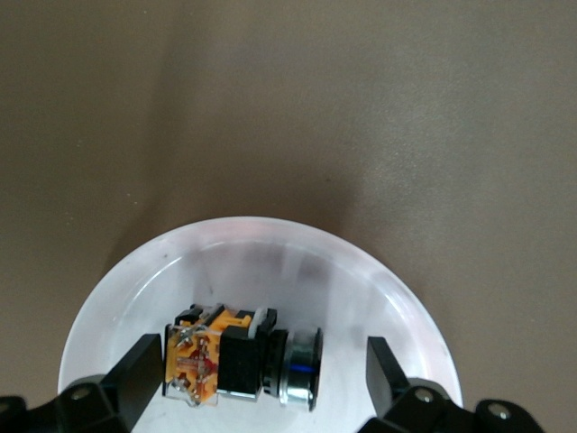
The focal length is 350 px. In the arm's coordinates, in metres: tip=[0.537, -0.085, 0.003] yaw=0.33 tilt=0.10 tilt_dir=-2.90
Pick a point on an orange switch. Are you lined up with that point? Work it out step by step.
Orange switch: pixel (234, 361)
Spot straight below the gripper: (267, 344)
Error right in the image ≈ -0.009 m
Error up in the image ≈ 0.005 m (as if seen from straight overhead; perspective puts the point's pixel below the landing spot)
Image right, in the arm's axes = (cos(yaw), sin(yaw)) = (cos(0.33), sin(0.33)) = (0.946, 0.324)
Image up, in the arm's axes = (-sin(yaw), cos(yaw)) = (-0.324, 0.946)
Move = error right × image right + error up × image up = -0.009 × (0.946, 0.324) + 0.005 × (-0.324, 0.946) = (-0.010, 0.002) m
Target = tip + move = (0.537, -0.085) + (-0.010, 0.002) = (0.527, -0.083) m
Distance to move = √((-0.010)² + 0.002²) = 0.010 m
Lined up (within 0.02 m)? 0.010 < 0.02, so yes
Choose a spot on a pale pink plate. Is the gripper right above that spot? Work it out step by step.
Pale pink plate: pixel (270, 235)
Spot straight below the gripper: (267, 344)
Error right in the image ≈ 0.003 m
Error up in the image ≈ 0.052 m
Image right, in the arm's axes = (cos(yaw), sin(yaw)) = (cos(0.33), sin(0.33)) = (0.946, 0.324)
Image up, in the arm's axes = (-sin(yaw), cos(yaw)) = (-0.324, 0.946)
Move = error right × image right + error up × image up = 0.003 × (0.946, 0.324) + 0.052 × (-0.324, 0.946) = (-0.014, 0.050) m
Target = tip + move = (0.537, -0.085) + (-0.014, 0.050) = (0.523, -0.035) m
Distance to move = √((-0.014)² + 0.050²) = 0.052 m
Lined up (within 0.02 m)? 0.052 ≥ 0.02, so no
